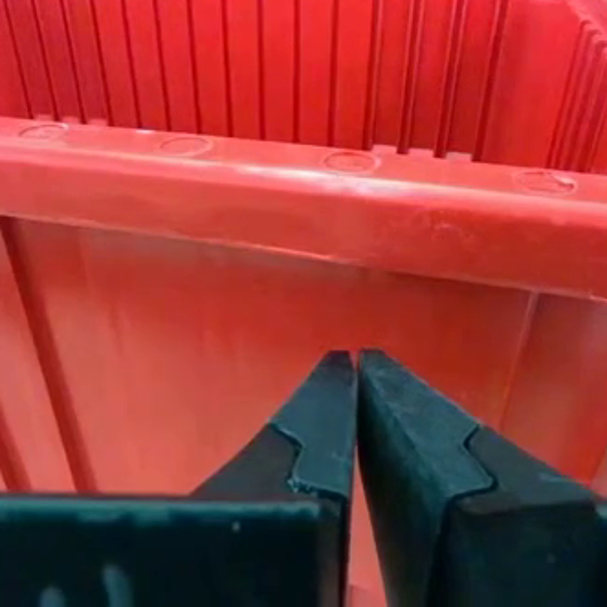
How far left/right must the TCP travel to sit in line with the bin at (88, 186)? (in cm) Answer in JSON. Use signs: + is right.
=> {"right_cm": -5}
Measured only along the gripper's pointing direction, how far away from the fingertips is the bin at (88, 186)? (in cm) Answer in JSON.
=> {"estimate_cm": 2}
